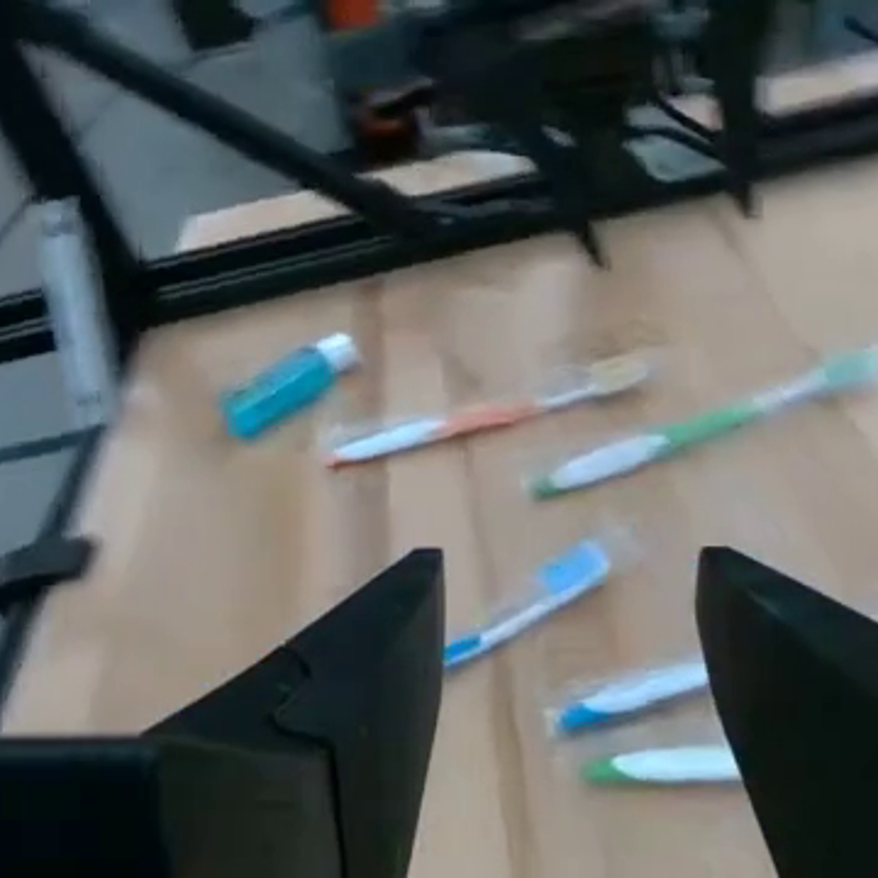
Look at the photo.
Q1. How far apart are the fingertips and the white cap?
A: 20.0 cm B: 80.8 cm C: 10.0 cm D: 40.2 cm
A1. D

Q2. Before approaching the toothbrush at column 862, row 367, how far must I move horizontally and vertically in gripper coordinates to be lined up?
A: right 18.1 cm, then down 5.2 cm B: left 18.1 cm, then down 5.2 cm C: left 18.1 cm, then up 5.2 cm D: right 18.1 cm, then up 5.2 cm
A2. A

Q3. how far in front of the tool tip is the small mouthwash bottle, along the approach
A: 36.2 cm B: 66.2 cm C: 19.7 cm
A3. A

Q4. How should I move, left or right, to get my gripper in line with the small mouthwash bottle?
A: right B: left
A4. B

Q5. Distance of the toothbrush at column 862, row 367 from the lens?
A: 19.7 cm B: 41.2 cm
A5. B

